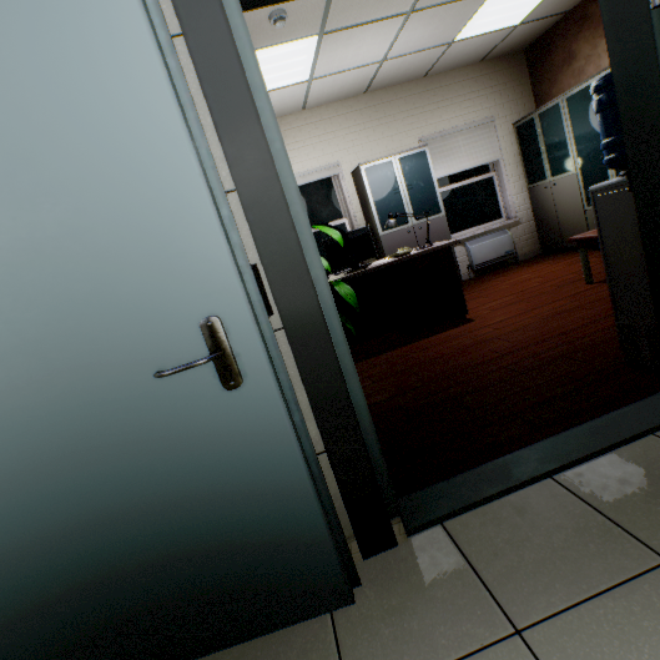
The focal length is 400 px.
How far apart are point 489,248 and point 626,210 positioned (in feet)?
16.0

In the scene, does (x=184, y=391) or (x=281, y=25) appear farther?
(x=281, y=25)

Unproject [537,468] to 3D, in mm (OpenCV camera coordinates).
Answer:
(878, 584, 1702)

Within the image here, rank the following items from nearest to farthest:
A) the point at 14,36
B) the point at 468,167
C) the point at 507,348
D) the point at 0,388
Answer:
the point at 14,36 → the point at 0,388 → the point at 507,348 → the point at 468,167

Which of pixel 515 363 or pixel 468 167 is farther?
pixel 468 167

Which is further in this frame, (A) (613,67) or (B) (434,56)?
(B) (434,56)

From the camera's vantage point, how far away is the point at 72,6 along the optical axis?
1.00m

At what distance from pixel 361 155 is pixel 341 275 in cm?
283

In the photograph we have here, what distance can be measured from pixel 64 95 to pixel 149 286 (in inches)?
20.9

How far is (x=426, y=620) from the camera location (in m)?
1.25

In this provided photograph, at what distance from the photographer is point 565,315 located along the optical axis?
3.52 meters

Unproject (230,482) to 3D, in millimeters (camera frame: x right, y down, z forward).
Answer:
(-307, 468, 1246)

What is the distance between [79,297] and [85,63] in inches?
24.1

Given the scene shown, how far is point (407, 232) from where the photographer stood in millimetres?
5975

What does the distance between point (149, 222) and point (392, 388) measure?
2389 mm

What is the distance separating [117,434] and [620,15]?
94.7 inches

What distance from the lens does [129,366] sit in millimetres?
1161

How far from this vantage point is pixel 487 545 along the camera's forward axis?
1442 mm

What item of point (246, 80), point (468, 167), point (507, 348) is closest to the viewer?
point (246, 80)

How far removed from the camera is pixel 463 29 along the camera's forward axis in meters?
4.98

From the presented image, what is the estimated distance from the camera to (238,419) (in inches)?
47.8

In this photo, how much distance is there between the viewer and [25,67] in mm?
1012

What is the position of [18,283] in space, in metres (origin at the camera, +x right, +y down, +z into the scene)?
(-0.86, -0.13, 1.10)
